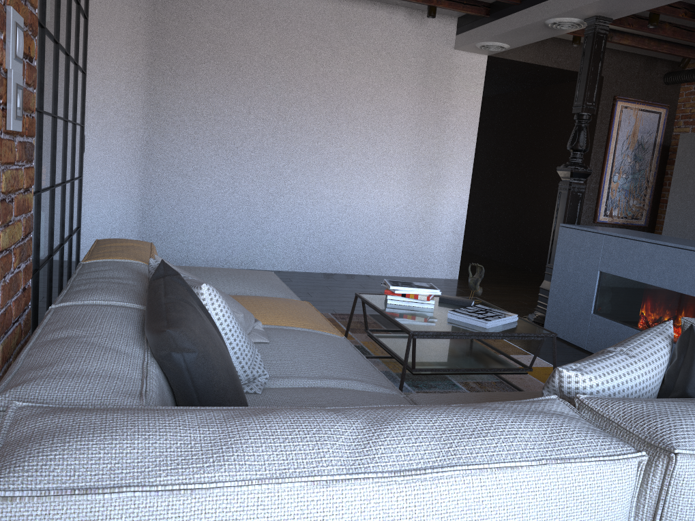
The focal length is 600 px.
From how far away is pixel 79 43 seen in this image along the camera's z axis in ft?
13.3

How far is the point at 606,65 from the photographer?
6855 mm

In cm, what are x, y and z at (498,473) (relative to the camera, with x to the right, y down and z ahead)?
(24, 33, 94)

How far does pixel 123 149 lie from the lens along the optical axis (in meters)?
5.49

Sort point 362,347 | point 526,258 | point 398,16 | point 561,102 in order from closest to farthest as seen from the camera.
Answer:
point 362,347 → point 398,16 → point 561,102 → point 526,258

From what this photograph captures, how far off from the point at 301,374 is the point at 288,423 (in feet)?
3.22

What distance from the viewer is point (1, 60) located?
126cm

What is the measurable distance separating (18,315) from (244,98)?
14.8 ft

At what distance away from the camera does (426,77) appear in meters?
6.24

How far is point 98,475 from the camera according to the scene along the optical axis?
77cm

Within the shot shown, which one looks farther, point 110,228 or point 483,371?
point 110,228

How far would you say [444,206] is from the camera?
6551 mm

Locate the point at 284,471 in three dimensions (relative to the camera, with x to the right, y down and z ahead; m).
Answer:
(-0.09, 0.30, 0.85)

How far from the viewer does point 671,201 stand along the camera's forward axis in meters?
6.39

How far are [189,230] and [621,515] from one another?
5.22 meters

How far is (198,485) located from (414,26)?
6007 millimetres

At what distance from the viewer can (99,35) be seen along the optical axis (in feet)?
17.3

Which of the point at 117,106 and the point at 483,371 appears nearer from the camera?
the point at 483,371

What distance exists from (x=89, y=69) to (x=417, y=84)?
3.12 metres

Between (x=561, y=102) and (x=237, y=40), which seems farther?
(x=561, y=102)

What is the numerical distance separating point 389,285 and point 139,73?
141 inches

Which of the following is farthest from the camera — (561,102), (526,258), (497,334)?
(526,258)

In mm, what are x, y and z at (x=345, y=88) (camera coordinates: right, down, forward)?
(-20, -1707, 6008)
